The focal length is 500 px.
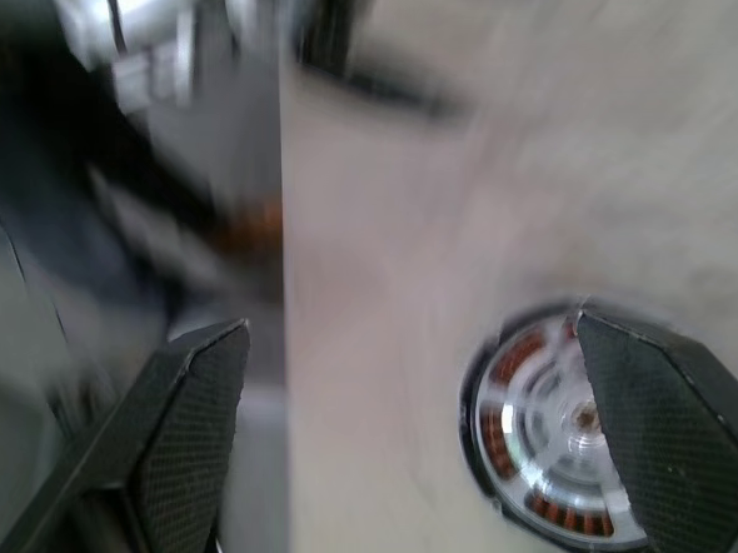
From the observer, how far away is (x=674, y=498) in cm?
7.0

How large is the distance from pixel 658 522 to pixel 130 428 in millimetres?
78

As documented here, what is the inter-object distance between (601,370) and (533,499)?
96 mm

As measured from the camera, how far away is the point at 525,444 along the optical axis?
17.4 cm

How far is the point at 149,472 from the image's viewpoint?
0.197ft

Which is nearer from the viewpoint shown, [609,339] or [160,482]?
[160,482]

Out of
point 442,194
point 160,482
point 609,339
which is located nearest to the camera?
point 160,482

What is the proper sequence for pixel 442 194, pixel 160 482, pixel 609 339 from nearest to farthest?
pixel 160 482 → pixel 609 339 → pixel 442 194

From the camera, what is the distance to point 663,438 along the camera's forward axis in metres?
0.072

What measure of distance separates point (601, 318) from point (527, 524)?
10.8cm

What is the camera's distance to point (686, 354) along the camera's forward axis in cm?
7.2

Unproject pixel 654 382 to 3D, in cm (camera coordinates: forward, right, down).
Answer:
(7.4, 4.4, 1.6)

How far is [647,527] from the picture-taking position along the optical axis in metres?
0.079

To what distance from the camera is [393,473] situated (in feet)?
0.661

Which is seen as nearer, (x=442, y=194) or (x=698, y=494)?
(x=698, y=494)

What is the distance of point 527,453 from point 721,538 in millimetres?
116

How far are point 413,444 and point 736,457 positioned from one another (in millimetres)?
154

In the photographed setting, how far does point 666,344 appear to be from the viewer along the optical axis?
0.244 ft

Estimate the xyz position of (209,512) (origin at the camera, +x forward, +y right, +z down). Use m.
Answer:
(0.077, -0.025, 0.037)

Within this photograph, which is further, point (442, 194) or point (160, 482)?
point (442, 194)

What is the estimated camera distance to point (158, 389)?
0.221 ft

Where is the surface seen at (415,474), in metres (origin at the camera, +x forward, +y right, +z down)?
(0.198, 0.019, 0.080)
